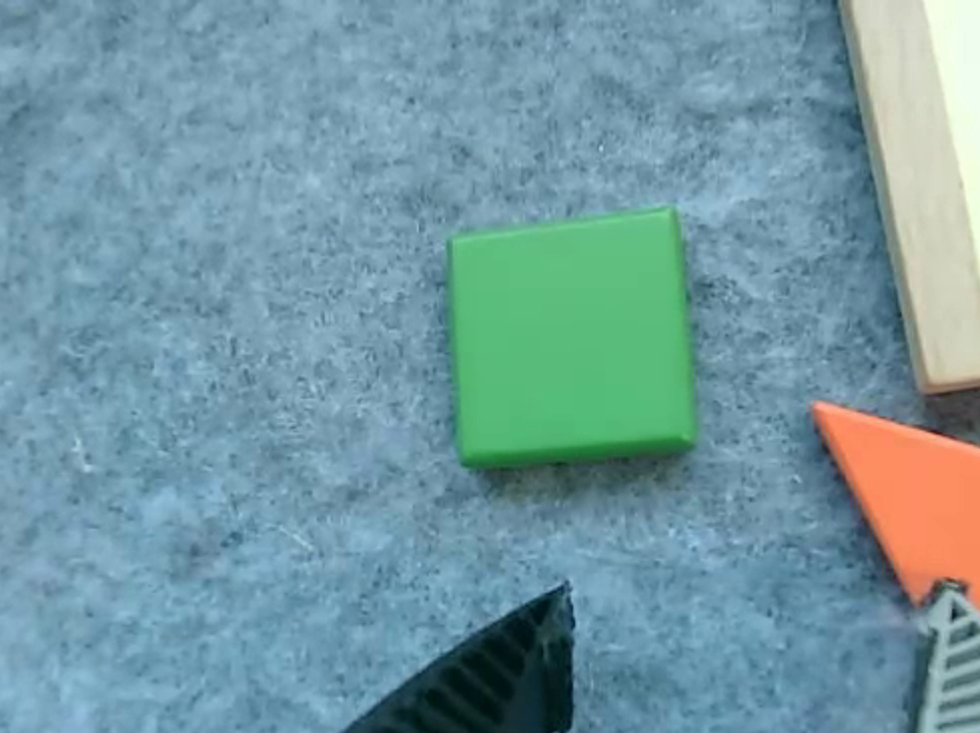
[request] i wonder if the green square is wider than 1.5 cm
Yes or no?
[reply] yes
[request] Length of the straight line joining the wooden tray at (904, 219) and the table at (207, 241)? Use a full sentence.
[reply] The table lies at a distance from the wooden tray of about 10.9 cm.
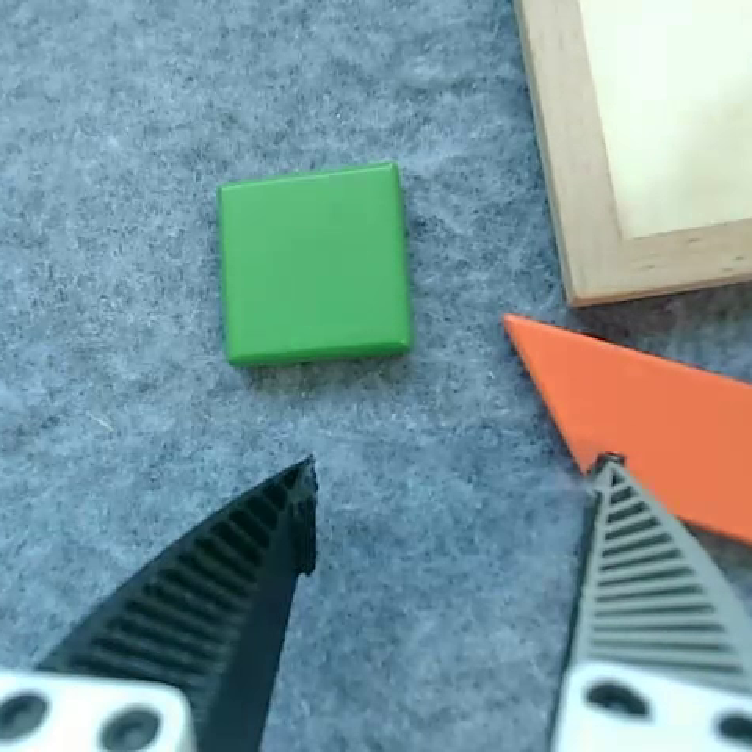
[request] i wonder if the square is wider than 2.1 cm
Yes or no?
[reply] yes
